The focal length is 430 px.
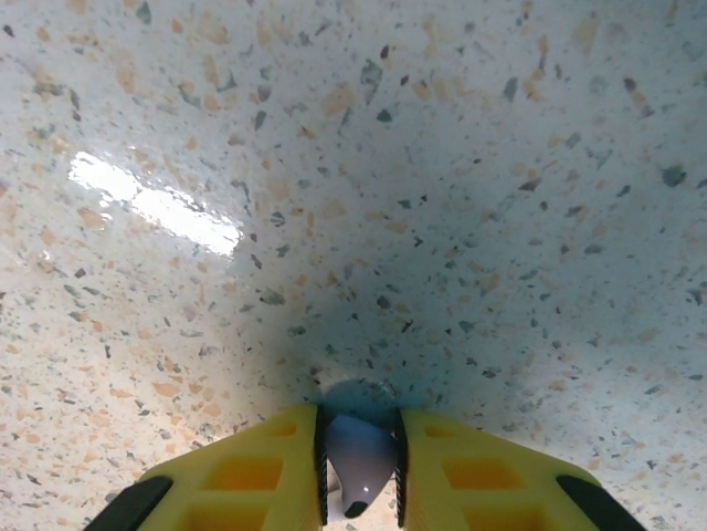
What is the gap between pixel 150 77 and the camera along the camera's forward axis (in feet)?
0.209

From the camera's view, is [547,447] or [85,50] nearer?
[85,50]

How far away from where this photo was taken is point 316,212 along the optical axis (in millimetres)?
72

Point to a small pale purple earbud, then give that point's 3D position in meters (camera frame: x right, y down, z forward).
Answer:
[359, 456], at (0.001, 0.037, 0.086)

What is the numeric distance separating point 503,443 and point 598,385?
29mm

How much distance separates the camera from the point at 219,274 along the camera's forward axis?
0.078m

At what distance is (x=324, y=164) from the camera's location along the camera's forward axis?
69 millimetres

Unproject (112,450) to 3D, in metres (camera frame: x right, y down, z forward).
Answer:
(-0.055, 0.041, 0.098)

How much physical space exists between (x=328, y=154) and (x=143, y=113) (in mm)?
29

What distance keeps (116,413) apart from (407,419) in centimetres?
6.2

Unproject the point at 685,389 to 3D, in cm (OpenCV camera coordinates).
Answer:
(6.7, 2.4, 8.7)

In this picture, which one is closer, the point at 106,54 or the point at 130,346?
the point at 106,54

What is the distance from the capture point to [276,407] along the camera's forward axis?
0.299 ft

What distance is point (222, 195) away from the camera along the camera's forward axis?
7.1cm

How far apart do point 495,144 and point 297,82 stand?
0.032m

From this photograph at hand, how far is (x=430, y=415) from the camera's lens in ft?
0.278

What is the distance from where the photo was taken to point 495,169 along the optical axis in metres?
0.069
